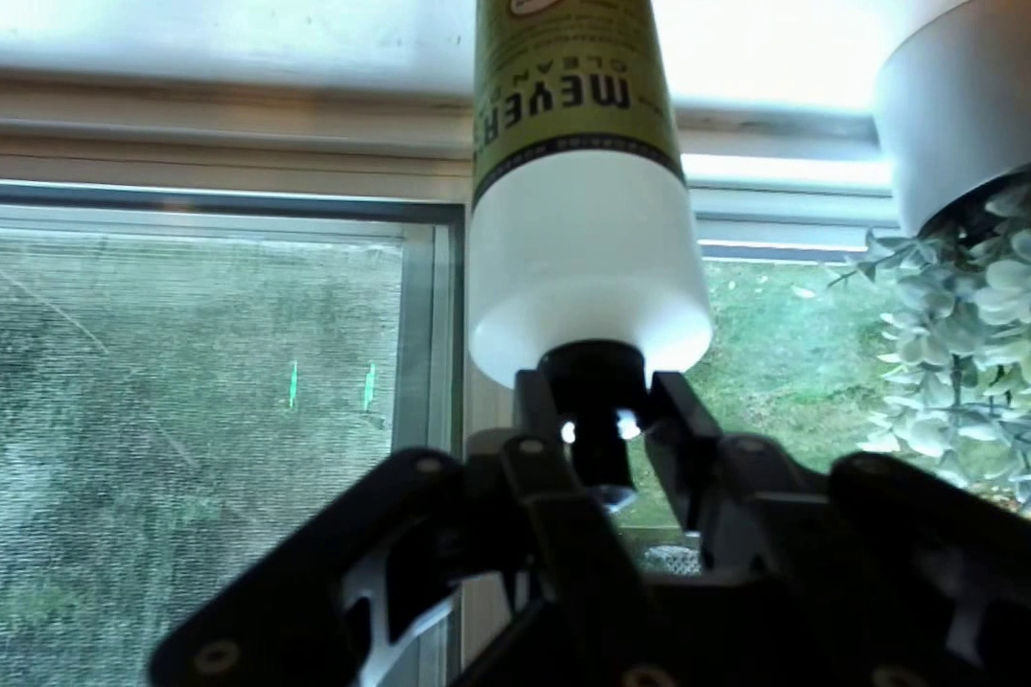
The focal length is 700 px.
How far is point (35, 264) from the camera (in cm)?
38.7
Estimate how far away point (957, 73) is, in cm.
31.0
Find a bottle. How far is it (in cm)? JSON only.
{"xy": [584, 263], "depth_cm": 15.6}
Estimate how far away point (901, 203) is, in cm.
33.5
